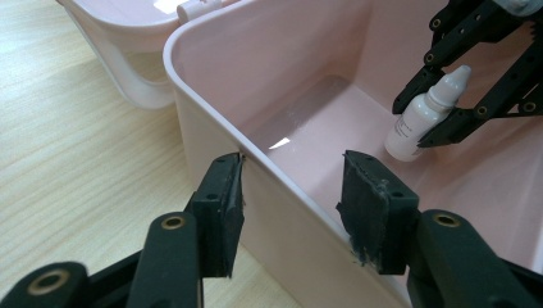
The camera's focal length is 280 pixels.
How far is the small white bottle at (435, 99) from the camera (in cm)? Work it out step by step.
True span ≈ 8.0 cm
Edge pixels: (394, 157), (458, 67)
Apparent span = √((458 - 394)² + (157 - 67)²) = 110 px
Depth = focal length · true span / apparent span = 280 · 8.0 / 110 = 20.4 cm
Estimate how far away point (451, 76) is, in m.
0.18
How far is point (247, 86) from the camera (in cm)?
19.4
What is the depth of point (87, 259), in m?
0.18
